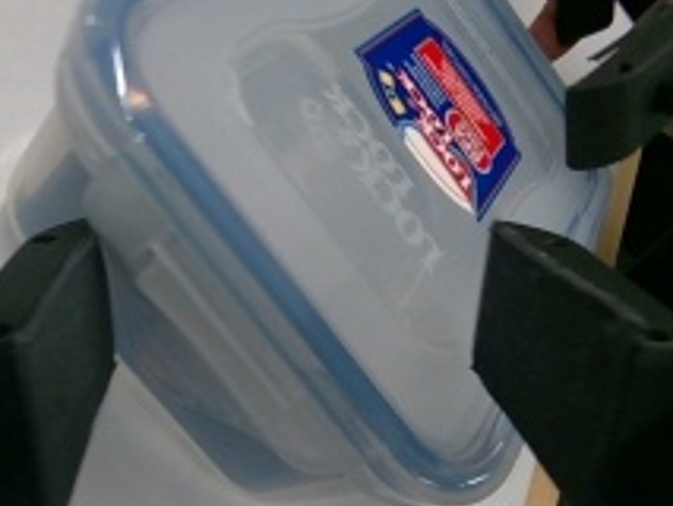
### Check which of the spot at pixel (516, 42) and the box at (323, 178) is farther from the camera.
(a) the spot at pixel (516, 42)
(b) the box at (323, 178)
a

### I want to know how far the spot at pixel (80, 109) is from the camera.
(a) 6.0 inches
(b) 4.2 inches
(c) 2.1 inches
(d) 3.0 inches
d

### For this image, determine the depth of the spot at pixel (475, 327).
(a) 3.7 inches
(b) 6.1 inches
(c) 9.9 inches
a

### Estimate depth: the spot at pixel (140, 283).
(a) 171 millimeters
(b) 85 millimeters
b

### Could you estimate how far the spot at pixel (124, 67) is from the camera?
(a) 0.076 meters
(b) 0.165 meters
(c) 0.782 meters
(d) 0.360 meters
a

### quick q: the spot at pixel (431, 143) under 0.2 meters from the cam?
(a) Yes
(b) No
a

